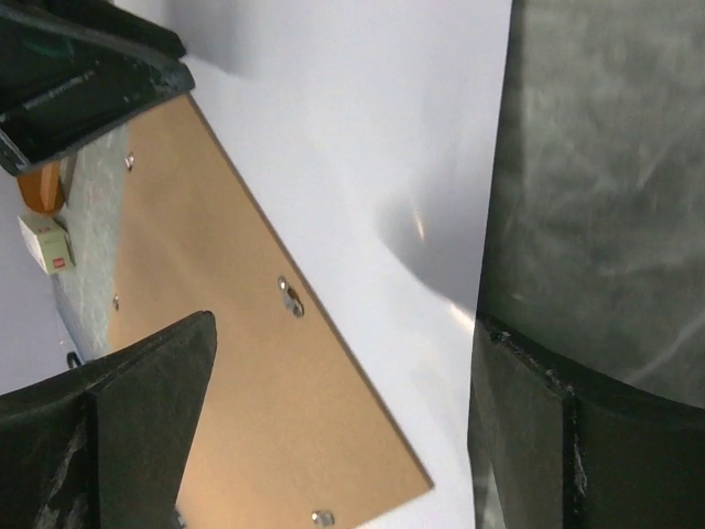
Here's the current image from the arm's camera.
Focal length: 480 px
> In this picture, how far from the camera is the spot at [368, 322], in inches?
7.6 inches.
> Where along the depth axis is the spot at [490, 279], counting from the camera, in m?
0.144 metres.
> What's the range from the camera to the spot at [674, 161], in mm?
101 millimetres.
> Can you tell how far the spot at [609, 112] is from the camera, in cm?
10.9 centimetres.
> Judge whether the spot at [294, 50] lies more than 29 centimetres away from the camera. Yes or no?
No.
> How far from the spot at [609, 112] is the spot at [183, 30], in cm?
22.7 centimetres.
